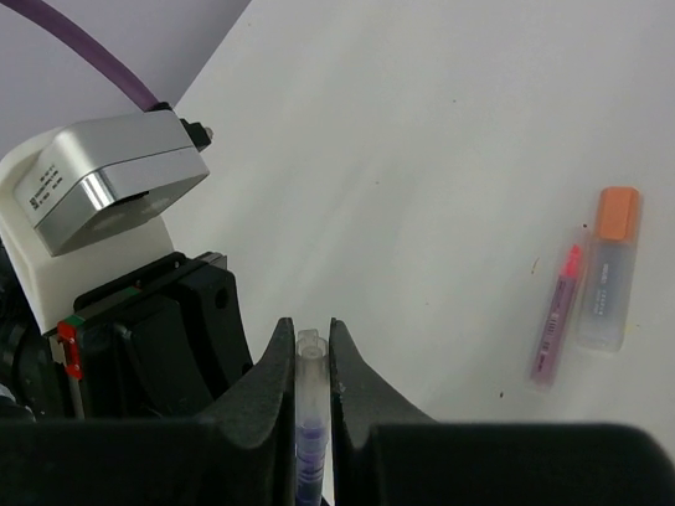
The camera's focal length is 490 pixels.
What's the distance from my viewpoint to point (247, 63)?
[A] 124.5 centimetres
[B] 246.3 centimetres
[C] 62.9 centimetres
[D] 31.8 centimetres
Answer: C
Of the two, point (609, 161) and point (222, 181), which is closest to the camera?
[A] point (222, 181)
[B] point (609, 161)
Answer: B
Which one is closer to the lens, point (228, 314) or point (587, 313), in this image?
[A] point (228, 314)
[B] point (587, 313)
Answer: A
